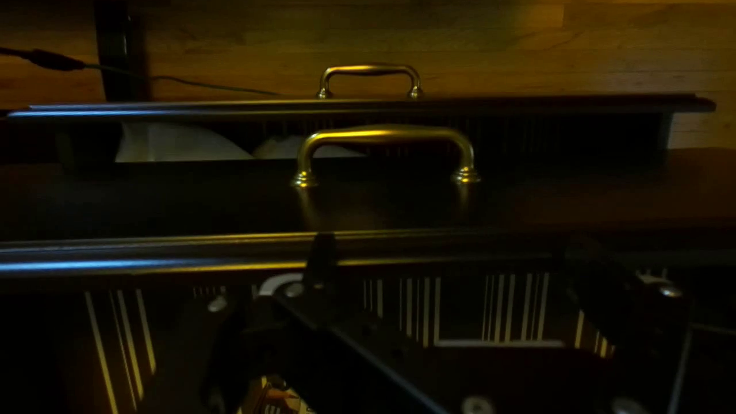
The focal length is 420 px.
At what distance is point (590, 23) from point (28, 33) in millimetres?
1612

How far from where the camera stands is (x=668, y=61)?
127.0 cm

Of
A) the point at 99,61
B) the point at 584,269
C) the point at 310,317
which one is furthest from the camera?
the point at 99,61

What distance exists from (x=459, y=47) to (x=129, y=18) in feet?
3.088

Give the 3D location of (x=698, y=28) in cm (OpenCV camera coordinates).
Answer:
(96.8, -53.3, 124.9)

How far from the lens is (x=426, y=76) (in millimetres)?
1253

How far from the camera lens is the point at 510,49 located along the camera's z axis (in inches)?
48.88

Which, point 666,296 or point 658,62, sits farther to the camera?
point 658,62

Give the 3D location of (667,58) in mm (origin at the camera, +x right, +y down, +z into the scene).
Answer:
(888, -452, 1268)

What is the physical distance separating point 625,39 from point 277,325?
1.474 m

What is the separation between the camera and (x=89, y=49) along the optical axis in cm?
121.5

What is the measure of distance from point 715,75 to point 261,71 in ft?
4.502

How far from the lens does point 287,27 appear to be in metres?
1.209

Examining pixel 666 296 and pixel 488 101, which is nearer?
pixel 666 296

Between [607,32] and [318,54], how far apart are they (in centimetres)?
84.9

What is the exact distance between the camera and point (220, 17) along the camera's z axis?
3.927ft

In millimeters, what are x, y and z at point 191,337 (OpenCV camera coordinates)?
(-41, 29, 95)

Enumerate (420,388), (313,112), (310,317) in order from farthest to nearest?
(313,112)
(310,317)
(420,388)

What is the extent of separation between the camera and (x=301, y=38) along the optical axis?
1217mm

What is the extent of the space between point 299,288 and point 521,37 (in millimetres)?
1315

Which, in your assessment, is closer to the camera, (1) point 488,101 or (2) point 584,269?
(2) point 584,269

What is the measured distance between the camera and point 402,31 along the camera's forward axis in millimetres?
1219

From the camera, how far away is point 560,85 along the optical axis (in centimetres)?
127.4
